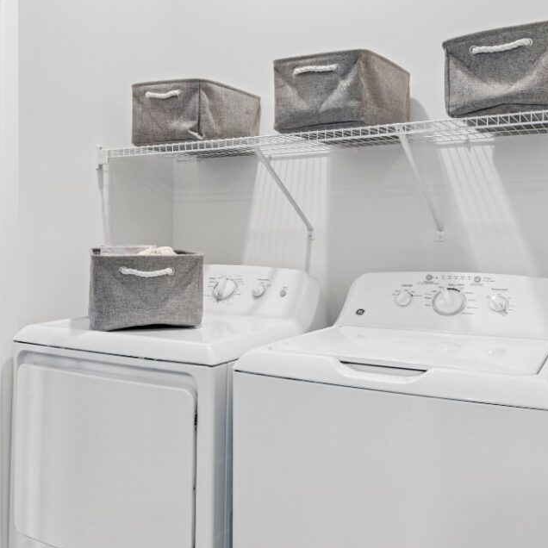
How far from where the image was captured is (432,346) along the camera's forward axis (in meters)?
1.52

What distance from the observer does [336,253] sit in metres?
2.22

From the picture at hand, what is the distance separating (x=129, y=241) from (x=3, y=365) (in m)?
0.68

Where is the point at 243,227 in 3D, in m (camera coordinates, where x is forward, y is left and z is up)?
(2.41, 0.11, 0.17)

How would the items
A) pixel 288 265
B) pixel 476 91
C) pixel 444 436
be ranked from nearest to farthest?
1. pixel 444 436
2. pixel 476 91
3. pixel 288 265

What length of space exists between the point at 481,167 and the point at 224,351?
3.24 ft

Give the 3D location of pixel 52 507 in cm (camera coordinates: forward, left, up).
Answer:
(175, 57, -61)

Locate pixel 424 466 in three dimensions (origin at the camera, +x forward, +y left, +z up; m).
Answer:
(1.26, -0.29, -0.36)

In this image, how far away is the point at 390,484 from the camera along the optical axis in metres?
1.30

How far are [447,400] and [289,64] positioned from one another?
108 centimetres

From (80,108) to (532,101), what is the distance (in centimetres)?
139

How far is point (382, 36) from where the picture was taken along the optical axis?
6.98 ft

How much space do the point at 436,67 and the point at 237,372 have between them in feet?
3.88

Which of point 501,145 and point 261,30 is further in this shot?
point 261,30

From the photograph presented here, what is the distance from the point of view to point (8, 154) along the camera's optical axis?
1.83m

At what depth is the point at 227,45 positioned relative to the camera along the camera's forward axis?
244 centimetres

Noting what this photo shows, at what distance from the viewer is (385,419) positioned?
4.26 feet

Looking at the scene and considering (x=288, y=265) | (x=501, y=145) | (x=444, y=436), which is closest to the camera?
(x=444, y=436)

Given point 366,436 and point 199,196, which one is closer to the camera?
point 366,436

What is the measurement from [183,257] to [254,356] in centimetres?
42

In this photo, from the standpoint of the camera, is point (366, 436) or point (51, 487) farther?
point (51, 487)

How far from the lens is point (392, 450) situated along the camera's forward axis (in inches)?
50.9

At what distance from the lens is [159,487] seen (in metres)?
1.56
